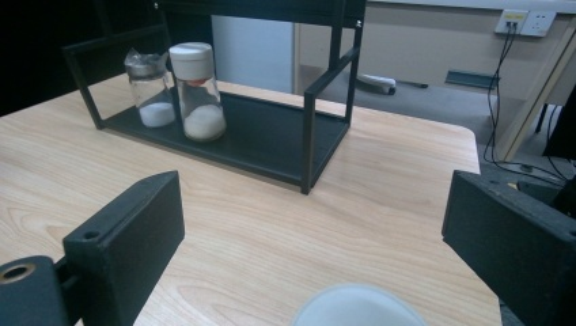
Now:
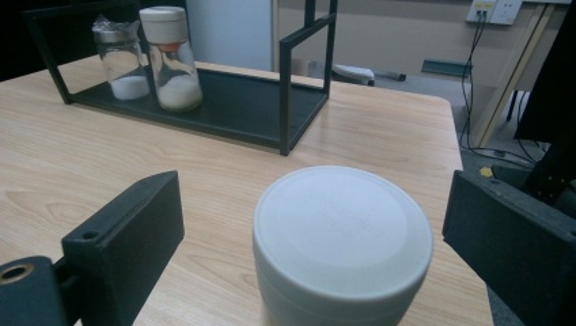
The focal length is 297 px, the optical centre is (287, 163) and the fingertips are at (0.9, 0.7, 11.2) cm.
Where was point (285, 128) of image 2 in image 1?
[307, 166]
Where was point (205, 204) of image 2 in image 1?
[228, 247]
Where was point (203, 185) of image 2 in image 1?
[226, 225]
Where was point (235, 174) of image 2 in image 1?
[257, 214]
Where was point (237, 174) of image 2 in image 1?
[258, 214]
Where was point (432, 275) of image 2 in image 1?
out of view
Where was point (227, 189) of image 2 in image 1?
[249, 231]
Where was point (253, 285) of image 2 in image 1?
out of view
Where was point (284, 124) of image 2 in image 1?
[306, 162]
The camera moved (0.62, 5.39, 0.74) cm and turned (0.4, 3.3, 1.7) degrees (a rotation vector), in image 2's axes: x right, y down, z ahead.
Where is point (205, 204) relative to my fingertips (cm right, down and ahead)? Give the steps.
Same point in image 1: (228, 247)
Lens distortion: small
Corrected for the turn = (228, 247) rotated by (-0.4, -3.3, -1.7) degrees = (212, 252)
Parallax in y = 252 - 204 = 48 px
Pixels from centre = 252 - 163 = 89 px
Depth = (focal length * move down - pixels from centre * move ahead) / parallax = (297 * 5.39 - 89 * 0.74) / 48 = (1600.83 - 65.86) / 48 = 1534.97 / 48 = 32.0 cm
Right of the camera = (x - centre x) * depth / focal length = (205 - 287) * 32.0 / 297 = -8.8 cm
Down from the camera = (y - centre y) * depth / focal length = (204 - 163) * 32.0 / 297 = 4.4 cm
Offset = (right, down, depth) - fingertips = (-8.8, 4.4, 32.0) - (0.9, 0.7, 11.2) = (-9.7, 3.7, 20.8) cm
Between the fingers? no
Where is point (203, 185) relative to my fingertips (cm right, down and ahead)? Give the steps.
Same point in image 1: (226, 225)
Lens distortion: small
Corrected for the turn = (226, 225) rotated by (-0.4, -3.3, -1.7) degrees = (210, 230)
Parallax in y = 230 - 185 = 45 px
Pixels from centre = 230 - 163 = 67 px
Depth = (focal length * move down - pixels from centre * move ahead) / parallax = (297 * 5.39 - 67 * 0.74) / 45 = (1600.83 - 49.58) / 45 = 1551.25 / 45 = 34.5 cm
Right of the camera ~ -9.9 cm
Down from the camera ~ 2.6 cm
Offset = (right, down, depth) - fingertips = (-9.9, 2.6, 34.5) - (0.9, 0.7, 11.2) = (-10.8, 1.9, 23.3) cm
Between the fingers? no
